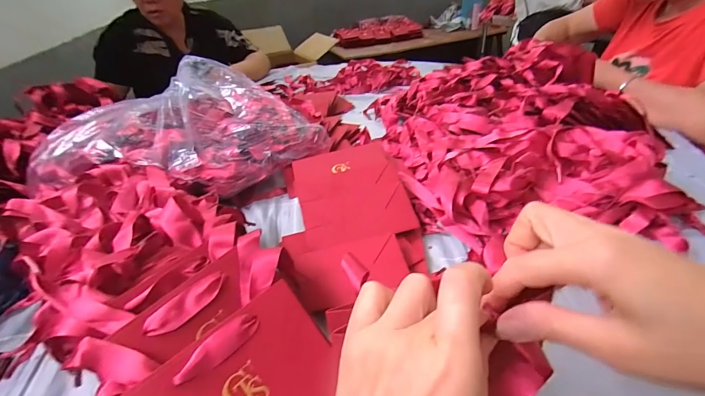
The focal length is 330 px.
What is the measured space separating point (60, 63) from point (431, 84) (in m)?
1.313

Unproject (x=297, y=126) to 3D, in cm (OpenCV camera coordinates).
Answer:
(-10.2, -13.4, 61.1)

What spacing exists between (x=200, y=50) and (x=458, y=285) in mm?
1368

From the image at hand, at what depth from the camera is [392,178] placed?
0.452 m

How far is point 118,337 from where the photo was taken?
237 mm

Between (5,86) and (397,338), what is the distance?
4.312 feet

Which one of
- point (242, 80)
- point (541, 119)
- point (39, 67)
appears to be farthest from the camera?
point (39, 67)

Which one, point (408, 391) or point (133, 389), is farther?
point (133, 389)

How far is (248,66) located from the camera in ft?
3.966

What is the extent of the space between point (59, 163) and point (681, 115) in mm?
1064

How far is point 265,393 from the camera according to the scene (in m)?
0.249

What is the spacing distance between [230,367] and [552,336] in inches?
8.38

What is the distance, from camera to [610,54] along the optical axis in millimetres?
855

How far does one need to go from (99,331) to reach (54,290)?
5.7cm

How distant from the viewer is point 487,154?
1.629 ft

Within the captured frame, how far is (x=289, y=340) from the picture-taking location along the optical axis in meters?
0.268

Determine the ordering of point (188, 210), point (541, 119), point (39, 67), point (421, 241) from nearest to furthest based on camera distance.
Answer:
point (188, 210) → point (421, 241) → point (541, 119) → point (39, 67)

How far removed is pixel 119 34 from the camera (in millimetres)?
1075

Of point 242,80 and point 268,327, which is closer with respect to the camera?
point 268,327

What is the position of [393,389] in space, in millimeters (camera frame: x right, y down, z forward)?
(18, 81, 140)

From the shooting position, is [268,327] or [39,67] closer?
[268,327]

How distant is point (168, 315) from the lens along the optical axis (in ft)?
0.819

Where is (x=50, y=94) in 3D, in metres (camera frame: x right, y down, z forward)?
(-0.650, -0.222, 0.709)
